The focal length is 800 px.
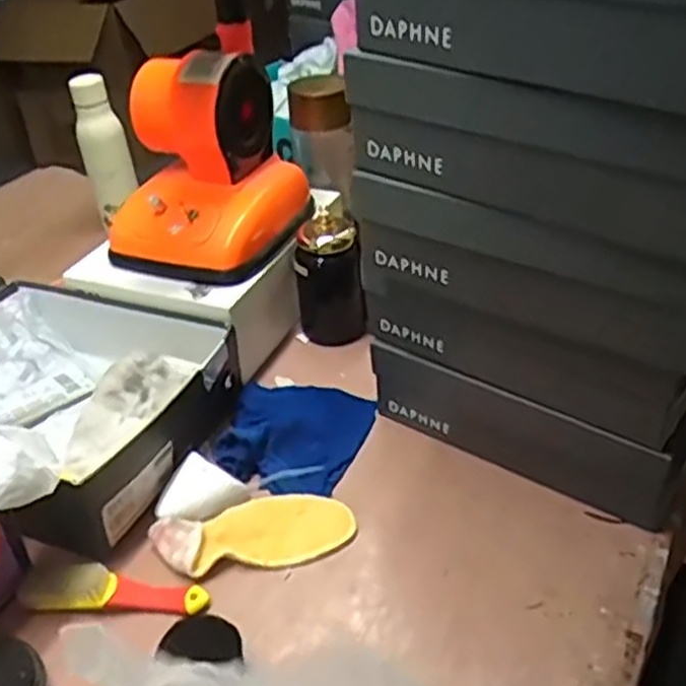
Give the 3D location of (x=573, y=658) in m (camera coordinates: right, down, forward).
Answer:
(0.175, 0.240, 0.608)

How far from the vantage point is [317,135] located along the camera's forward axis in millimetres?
1019

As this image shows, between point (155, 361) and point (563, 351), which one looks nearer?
point (563, 351)

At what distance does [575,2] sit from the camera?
1.547ft

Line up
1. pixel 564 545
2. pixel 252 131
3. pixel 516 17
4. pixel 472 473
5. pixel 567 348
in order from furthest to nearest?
pixel 252 131 > pixel 472 473 > pixel 564 545 > pixel 567 348 > pixel 516 17

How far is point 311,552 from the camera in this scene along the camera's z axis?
0.714m

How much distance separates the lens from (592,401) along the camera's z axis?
0.660m

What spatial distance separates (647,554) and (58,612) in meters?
0.500

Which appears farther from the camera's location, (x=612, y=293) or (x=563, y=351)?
(x=563, y=351)

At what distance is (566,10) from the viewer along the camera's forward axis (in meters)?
0.482

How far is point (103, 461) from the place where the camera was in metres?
0.790

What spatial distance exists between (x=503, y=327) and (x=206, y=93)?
0.401m

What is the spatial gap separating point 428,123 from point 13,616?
0.524m

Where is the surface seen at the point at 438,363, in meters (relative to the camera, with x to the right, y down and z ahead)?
(0.091, 0.020, 0.756)

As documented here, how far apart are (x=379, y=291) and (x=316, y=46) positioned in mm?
701

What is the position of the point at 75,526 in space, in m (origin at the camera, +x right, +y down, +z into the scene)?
(-0.253, 0.173, 0.751)

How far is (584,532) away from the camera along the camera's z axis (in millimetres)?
711

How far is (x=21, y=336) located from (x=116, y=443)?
21.7 centimetres

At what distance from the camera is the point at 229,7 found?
87.5cm

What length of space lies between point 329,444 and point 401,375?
0.327 feet

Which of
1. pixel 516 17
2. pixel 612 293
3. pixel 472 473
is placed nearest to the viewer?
pixel 516 17

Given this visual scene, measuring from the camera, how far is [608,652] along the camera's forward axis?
61.3cm

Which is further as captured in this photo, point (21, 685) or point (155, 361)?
point (155, 361)
